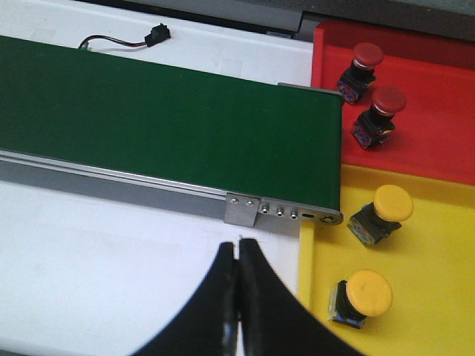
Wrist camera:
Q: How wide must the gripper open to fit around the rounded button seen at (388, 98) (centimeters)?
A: Something like 3.6 cm.
